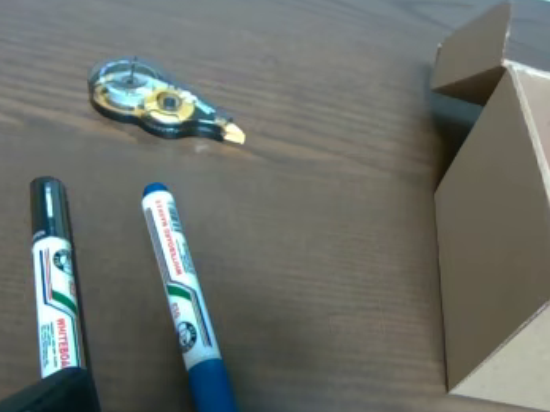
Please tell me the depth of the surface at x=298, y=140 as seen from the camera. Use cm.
33.3
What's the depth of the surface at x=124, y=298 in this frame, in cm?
24.0
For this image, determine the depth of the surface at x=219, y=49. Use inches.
15.1
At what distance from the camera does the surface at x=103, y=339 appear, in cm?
22.5
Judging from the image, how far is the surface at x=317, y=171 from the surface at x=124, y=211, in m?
0.115
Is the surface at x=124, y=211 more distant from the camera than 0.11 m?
yep
